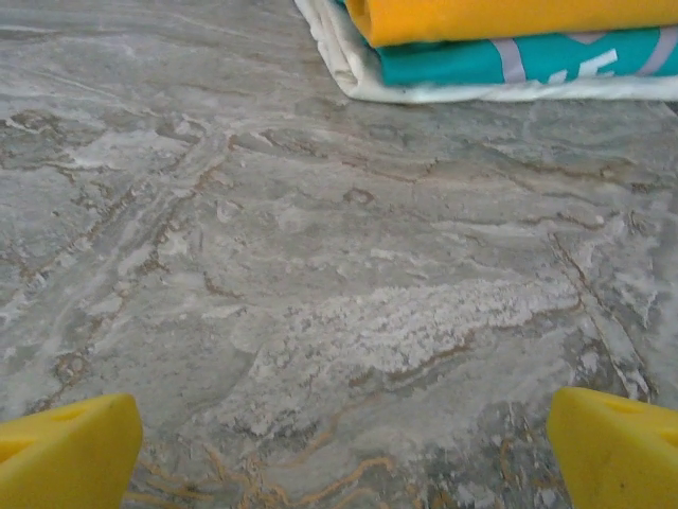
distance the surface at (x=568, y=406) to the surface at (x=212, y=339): 11.3 centimeters
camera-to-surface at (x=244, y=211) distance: 19.0 centimeters
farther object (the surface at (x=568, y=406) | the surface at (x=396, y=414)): the surface at (x=396, y=414)
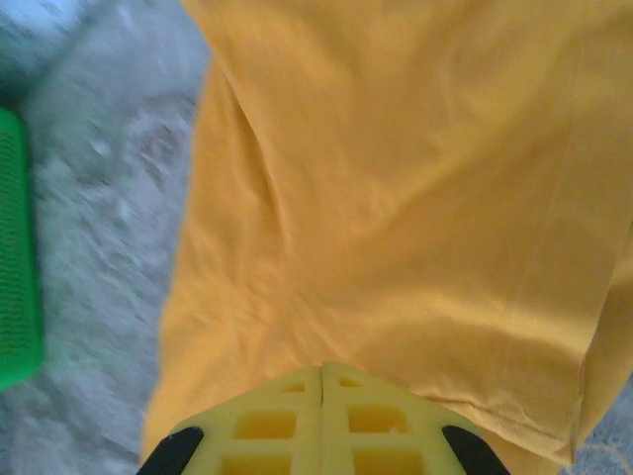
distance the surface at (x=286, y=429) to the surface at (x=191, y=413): 21.5 centimeters
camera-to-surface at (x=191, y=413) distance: 25.6 centimeters
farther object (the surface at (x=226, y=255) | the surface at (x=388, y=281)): the surface at (x=226, y=255)
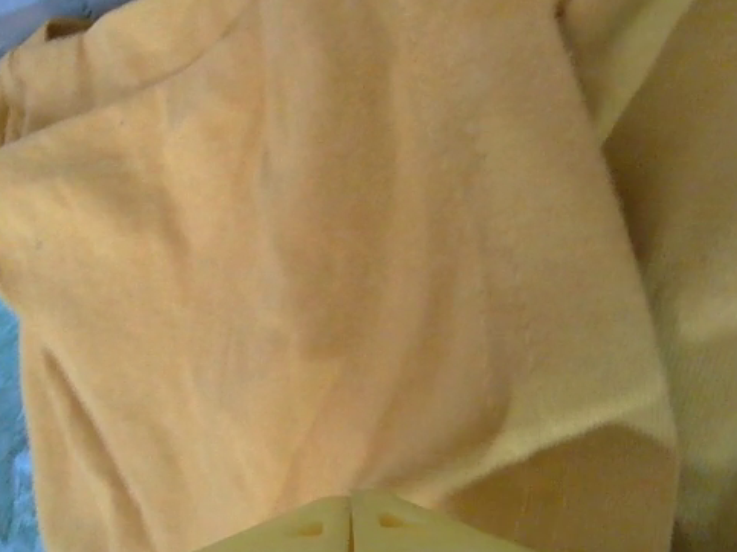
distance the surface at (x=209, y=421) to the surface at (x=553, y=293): 8.7 centimeters
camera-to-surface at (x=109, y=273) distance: 15.5 centimeters
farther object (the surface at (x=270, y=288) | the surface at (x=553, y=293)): the surface at (x=270, y=288)
